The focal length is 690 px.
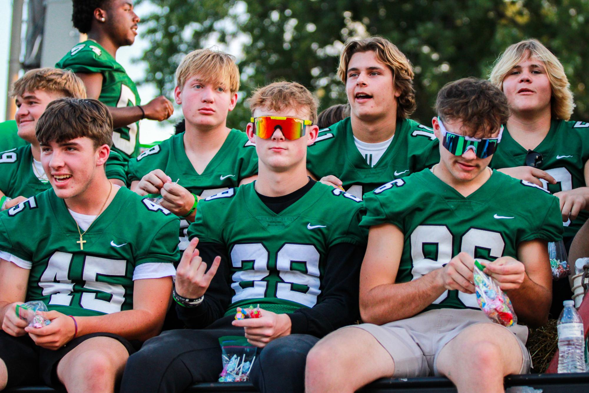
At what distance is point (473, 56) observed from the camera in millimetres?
13586

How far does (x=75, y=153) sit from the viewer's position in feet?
11.6

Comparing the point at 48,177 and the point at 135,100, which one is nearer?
the point at 48,177

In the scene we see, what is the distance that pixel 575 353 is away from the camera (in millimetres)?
2959

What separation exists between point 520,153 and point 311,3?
1077cm

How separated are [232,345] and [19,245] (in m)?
1.24

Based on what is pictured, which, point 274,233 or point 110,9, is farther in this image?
point 110,9

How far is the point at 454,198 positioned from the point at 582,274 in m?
0.73

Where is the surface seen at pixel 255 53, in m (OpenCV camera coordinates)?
(-0.83, -3.02, 14.59)

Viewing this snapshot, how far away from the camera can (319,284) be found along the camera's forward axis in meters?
3.47

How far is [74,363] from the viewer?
297cm

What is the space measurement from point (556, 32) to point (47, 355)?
39.4 feet

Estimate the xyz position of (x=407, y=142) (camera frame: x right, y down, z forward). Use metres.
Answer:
(0.74, -0.35, 4.50)

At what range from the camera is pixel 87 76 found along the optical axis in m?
5.11

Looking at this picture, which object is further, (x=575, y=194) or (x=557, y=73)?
(x=557, y=73)

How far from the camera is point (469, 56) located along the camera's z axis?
13.6 m

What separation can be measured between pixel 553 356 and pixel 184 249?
2124 mm

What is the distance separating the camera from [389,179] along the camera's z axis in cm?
429

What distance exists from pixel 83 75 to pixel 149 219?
202cm

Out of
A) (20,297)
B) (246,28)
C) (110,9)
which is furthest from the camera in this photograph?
(246,28)

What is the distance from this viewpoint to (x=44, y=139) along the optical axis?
3.51 metres

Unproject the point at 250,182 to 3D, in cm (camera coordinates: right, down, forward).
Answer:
(-25, -8, 398)

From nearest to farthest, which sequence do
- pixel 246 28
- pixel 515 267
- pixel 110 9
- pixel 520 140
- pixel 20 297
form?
pixel 515 267 → pixel 20 297 → pixel 520 140 → pixel 110 9 → pixel 246 28
